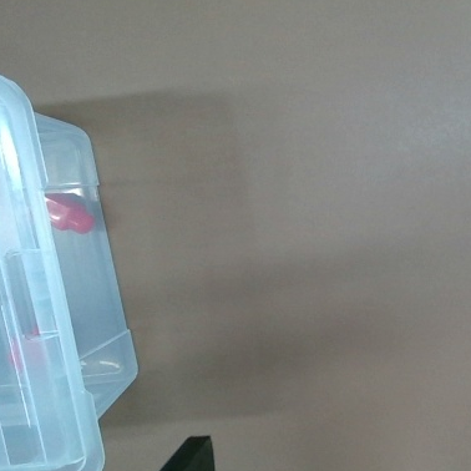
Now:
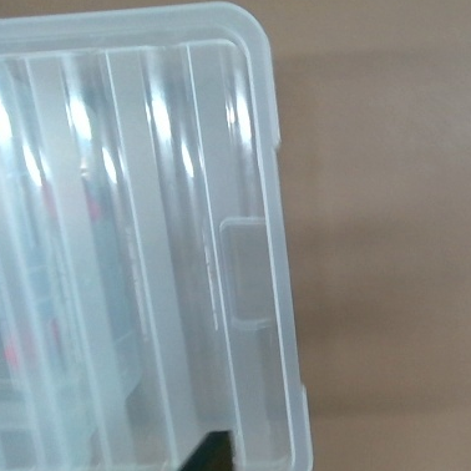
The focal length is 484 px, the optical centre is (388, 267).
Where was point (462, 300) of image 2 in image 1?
[425, 285]
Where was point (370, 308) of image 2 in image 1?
[342, 297]
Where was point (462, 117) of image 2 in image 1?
[413, 122]
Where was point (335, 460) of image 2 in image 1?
[319, 440]
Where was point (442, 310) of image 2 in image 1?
[407, 295]
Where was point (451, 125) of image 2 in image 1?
[404, 129]
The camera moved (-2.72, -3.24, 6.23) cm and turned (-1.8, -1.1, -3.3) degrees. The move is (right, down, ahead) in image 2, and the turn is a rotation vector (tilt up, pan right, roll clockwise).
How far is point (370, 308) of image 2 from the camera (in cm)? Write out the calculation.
In image 1: (342, 297)
Lens distortion: small
Without the rotation = (342, 297) rotated by (1.8, 1.1, 3.3) degrees = (350, 279)
Disparity in y = 279 - 308 = -29 px
Pixels from centre = 279 - 267 = 12 px
Depth = (focal length * move down - pixels from centre * move ahead) / disparity = (484 * (-3.24) - 12 * 6.23) / (-29) = (-1568.16 - 74.76) / (-29) = -1642.92 / (-29) = 56.7 cm
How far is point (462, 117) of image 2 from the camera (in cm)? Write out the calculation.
In image 1: (413, 122)
Lens distortion: small
Without the rotation = (413, 122) rotated by (1.8, 1.1, 3.3) degrees = (431, 107)
Disparity in x = 431 - 462 = -31 px
Pixels from centre = 431 - 388 = 43 px
Depth = (focal length * move right - pixels from centre * move ahead) / disparity = (484 * (-2.72) - 43 * 6.23) / (-31) = (-1316.48 - 267.89) / (-31) = -1584.37 / (-31) = 51.1 cm
